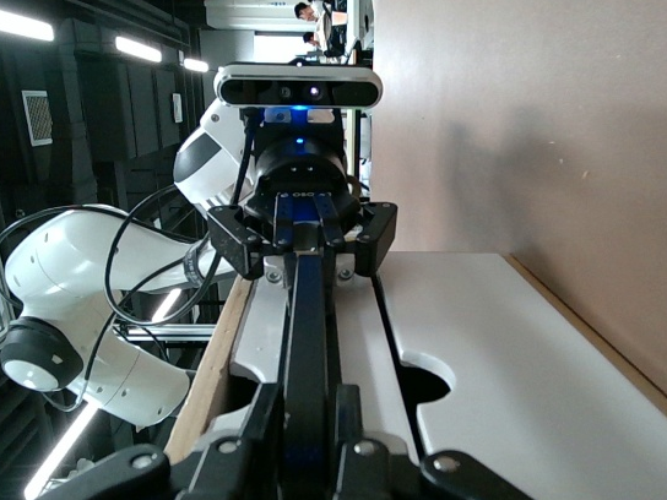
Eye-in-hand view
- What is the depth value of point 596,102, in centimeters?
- 24.4 cm
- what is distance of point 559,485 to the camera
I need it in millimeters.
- 145 mm
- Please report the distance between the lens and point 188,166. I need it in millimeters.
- 434 mm
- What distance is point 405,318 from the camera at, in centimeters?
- 24.5 cm
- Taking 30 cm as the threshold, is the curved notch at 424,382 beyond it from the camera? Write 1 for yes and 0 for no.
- 0
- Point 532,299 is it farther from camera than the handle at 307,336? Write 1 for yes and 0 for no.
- 1
